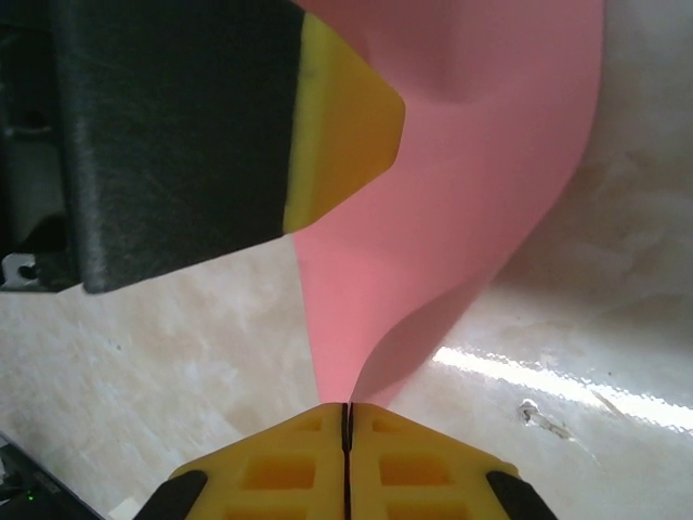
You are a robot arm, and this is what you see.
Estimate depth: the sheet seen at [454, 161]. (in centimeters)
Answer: 12 centimeters
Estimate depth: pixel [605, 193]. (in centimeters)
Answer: 10 centimeters
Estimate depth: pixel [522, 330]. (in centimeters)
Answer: 12 centimeters
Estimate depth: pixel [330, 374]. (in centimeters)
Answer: 16 centimeters
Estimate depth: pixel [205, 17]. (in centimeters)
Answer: 5 centimeters
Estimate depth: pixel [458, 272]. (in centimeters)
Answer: 12 centimeters
